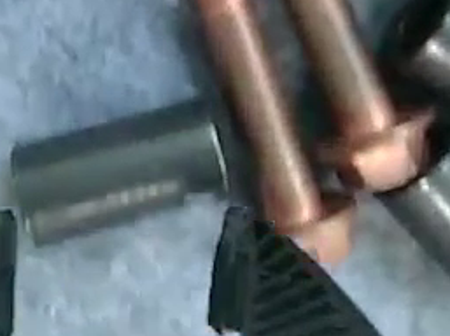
1. The dark sleeve seen at [116, 170] width, in mm? Tell me briefly.
Best guess: 18 millimetres.
2. Whats the length of the dark sleeve seen at [116, 170]
Measure in mm. Tell me briefly.
I make the dark sleeve seen at [116, 170] about 39 millimetres.
